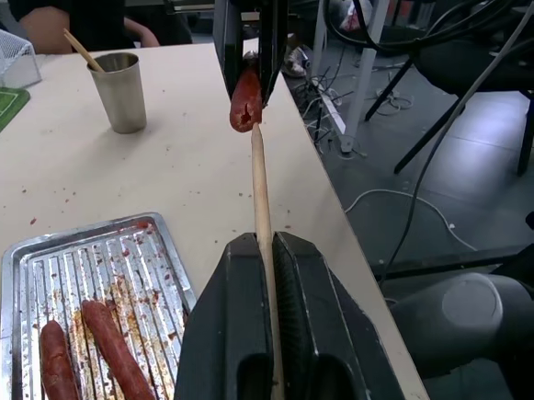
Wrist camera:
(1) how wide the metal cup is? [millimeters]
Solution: 54 mm
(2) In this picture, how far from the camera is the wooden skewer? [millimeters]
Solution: 107 mm
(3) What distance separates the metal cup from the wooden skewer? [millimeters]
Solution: 404 mm
